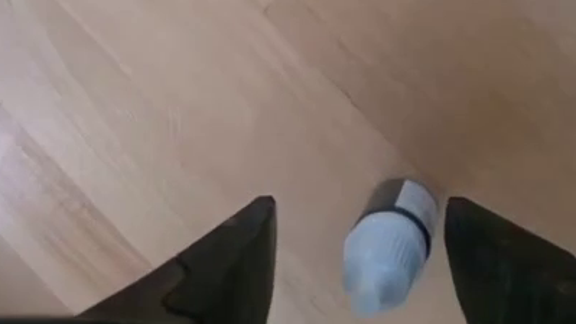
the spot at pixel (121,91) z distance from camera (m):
0.152
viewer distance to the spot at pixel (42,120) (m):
0.168
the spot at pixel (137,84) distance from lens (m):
0.149
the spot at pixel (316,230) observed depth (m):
0.141
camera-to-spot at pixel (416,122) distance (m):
0.120
